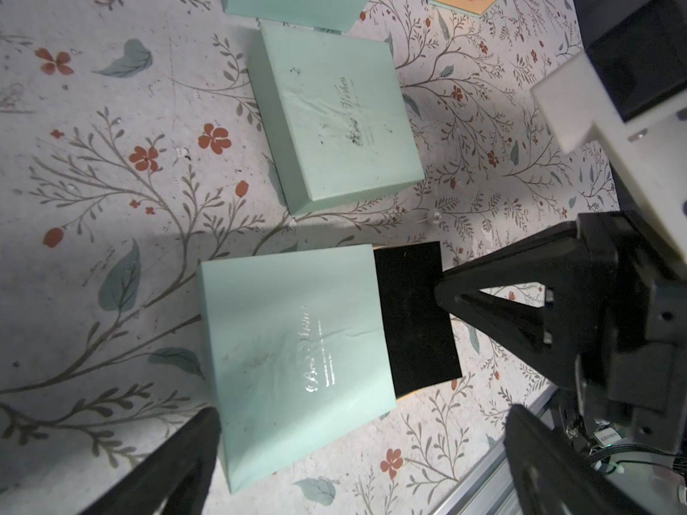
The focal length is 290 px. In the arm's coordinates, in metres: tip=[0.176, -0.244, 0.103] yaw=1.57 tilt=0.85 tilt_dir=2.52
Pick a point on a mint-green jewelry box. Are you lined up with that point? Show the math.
Mint-green jewelry box: pixel (324, 79)
Spot straight below the gripper: (303, 390)
Gap right in the picture ≈ 0.008 m
Gap up in the picture ≈ 0.159 m
Picture right, in the arm's axes = (cos(yaw), sin(yaw)) = (cos(1.57), sin(1.57)) = (0.001, 1.000)
Picture up, in the arm's axes = (-sin(yaw), cos(yaw)) = (-1.000, 0.001)
Move = gap right · picture right + gap up · picture up = 0.008 · (0.001, 1.000) + 0.159 · (-1.000, 0.001) = (-0.159, 0.008) m
Target = tip + move = (0.176, -0.244) + (-0.159, 0.008) = (0.017, -0.236) m
Distance to move = √((-0.159)² + 0.008²) = 0.159 m
Lined up (within 0.02 m)? 0.159 ≥ 0.02, so no
